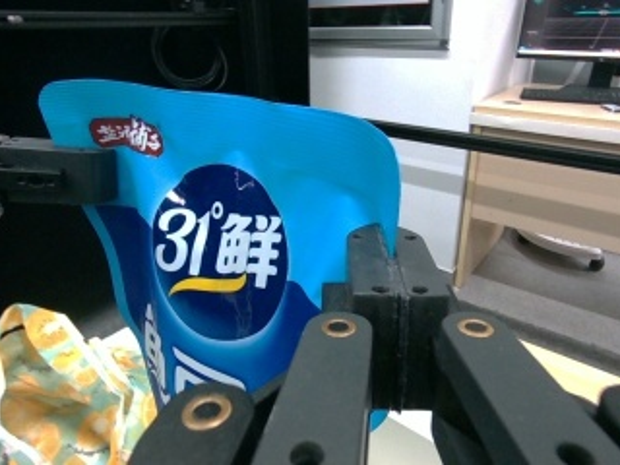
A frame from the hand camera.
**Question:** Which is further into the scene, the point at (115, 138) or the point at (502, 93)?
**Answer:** the point at (502, 93)

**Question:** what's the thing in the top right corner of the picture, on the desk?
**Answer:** it's a computer monitor that's switched on.

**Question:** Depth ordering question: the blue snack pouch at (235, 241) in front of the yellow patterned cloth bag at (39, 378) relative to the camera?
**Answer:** yes

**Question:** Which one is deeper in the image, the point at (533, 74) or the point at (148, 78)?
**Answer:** the point at (533, 74)

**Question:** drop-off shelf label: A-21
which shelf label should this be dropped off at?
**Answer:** shelf A-21

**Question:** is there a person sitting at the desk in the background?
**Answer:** no, nobody is sitting there.

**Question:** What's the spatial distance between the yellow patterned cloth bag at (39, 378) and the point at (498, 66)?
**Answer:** roughly 5.3 ft

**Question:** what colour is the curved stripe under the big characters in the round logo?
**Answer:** yellow

